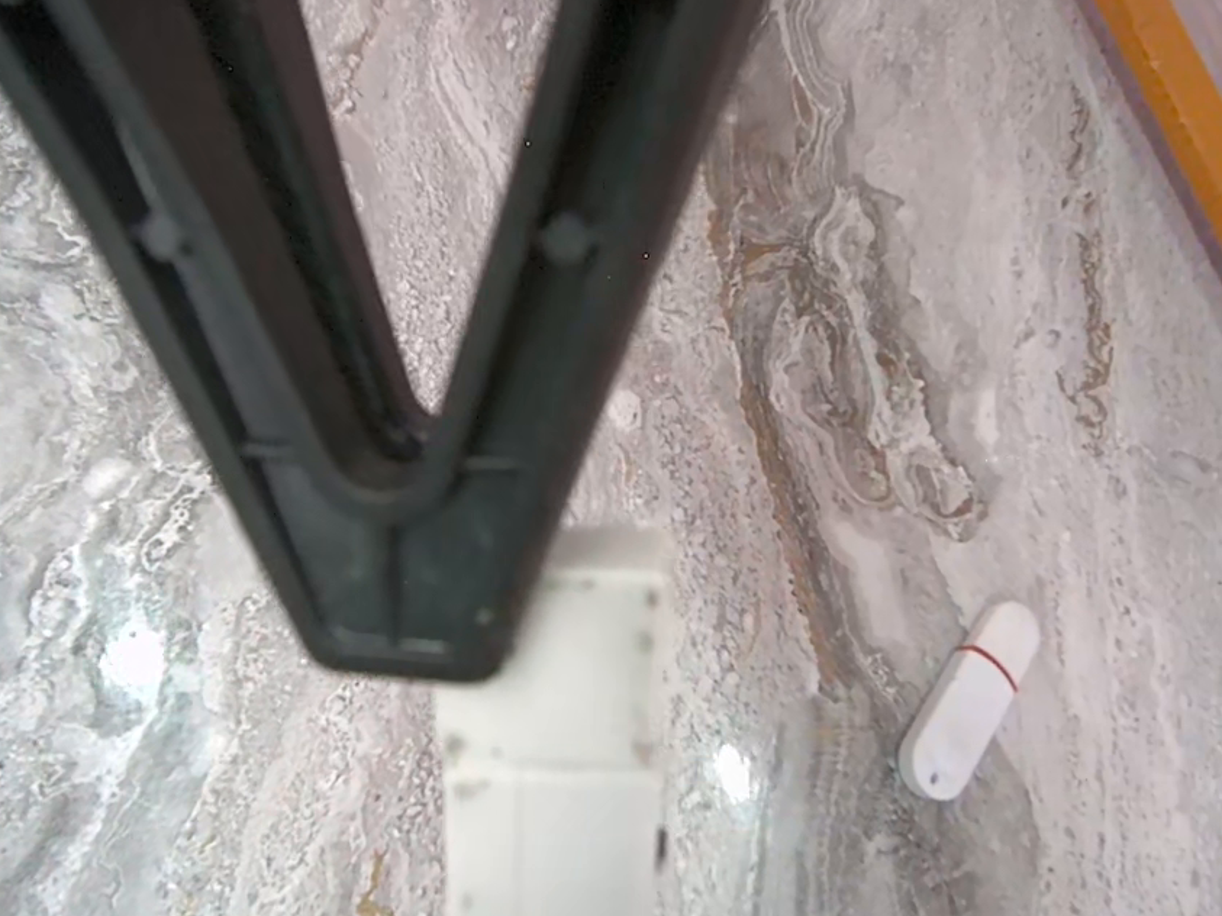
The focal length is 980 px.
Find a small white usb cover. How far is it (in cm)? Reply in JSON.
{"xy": [984, 674], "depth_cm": 26.2}
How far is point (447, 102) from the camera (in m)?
0.265
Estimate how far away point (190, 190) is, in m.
0.059
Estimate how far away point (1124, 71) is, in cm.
34.1
